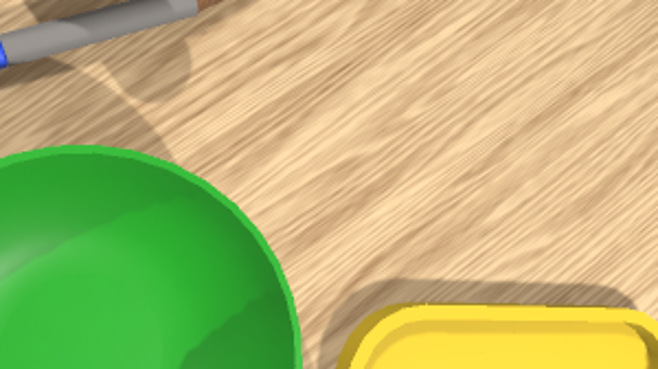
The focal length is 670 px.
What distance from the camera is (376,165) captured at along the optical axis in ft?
1.063

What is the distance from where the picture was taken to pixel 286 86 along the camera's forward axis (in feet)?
1.007

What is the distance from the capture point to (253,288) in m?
0.265

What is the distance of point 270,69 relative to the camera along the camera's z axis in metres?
0.304

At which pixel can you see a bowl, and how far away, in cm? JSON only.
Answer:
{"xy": [73, 365], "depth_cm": 25.6}

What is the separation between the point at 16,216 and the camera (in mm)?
239

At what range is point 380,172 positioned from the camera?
1.066 feet

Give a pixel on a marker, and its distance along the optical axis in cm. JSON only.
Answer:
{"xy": [97, 25], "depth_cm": 26.1}
